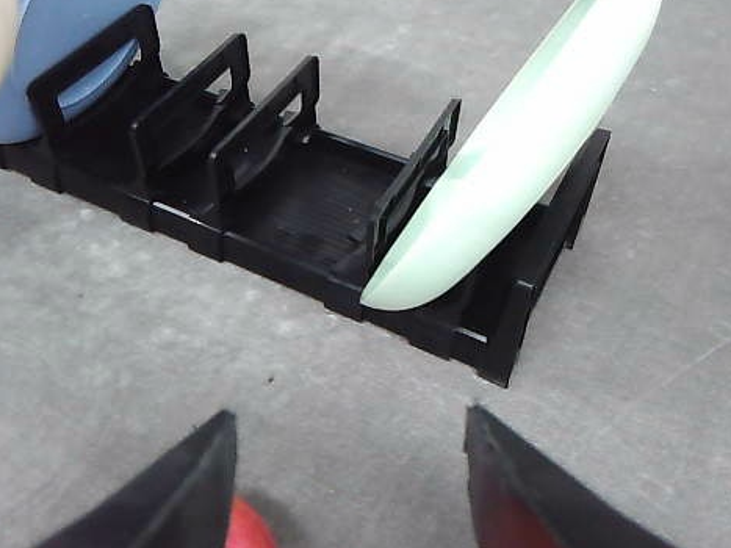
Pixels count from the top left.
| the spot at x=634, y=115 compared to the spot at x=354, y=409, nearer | The spot at x=354, y=409 |
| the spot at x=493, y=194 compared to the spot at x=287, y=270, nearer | The spot at x=493, y=194 |
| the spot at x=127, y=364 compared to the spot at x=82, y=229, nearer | The spot at x=127, y=364 |
